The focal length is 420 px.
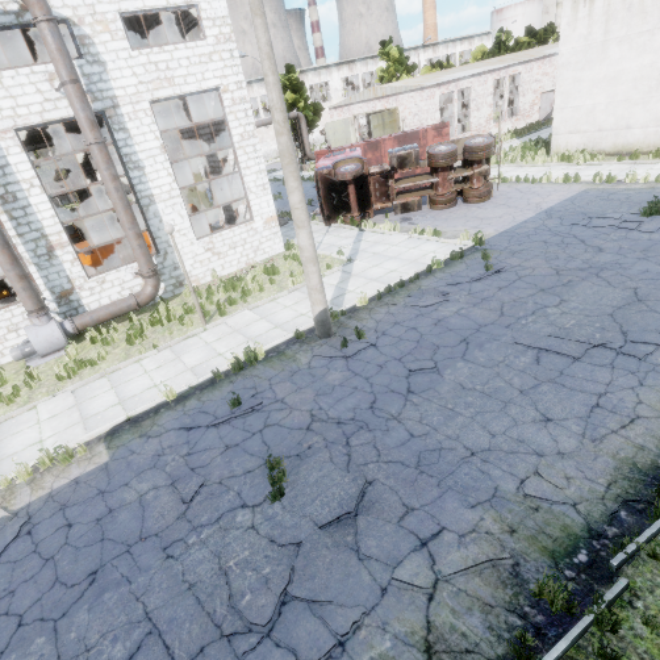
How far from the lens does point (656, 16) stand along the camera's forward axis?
68.3 feet

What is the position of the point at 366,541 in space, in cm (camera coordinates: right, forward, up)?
(52, 604, -313)

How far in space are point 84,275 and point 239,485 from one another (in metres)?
12.1

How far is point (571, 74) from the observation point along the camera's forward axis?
2419 centimetres

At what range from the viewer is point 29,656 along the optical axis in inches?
207

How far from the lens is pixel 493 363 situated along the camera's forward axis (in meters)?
9.50

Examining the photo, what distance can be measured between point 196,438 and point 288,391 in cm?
236

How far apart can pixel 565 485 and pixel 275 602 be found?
15.1ft

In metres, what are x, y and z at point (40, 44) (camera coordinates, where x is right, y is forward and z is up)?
(-14.68, 21.47, 14.32)

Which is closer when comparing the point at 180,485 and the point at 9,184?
the point at 180,485

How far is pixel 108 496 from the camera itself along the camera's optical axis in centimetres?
777

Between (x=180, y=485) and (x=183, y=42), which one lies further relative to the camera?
(x=183, y=42)

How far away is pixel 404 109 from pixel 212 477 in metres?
34.7

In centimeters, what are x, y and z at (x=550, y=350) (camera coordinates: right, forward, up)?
(479, 953, -49)

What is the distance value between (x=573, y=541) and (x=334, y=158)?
20.3 meters

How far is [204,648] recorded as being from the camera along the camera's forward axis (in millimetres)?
5060

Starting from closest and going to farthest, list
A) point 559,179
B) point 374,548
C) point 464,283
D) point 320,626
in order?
point 320,626 < point 374,548 < point 464,283 < point 559,179

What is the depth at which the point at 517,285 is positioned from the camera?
12650mm

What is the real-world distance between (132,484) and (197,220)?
14.9 m

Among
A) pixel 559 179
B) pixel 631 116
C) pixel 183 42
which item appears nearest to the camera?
pixel 183 42

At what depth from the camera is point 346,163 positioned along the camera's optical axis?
21719mm

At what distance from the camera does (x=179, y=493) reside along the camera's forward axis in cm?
754

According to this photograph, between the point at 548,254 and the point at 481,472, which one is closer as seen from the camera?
the point at 481,472
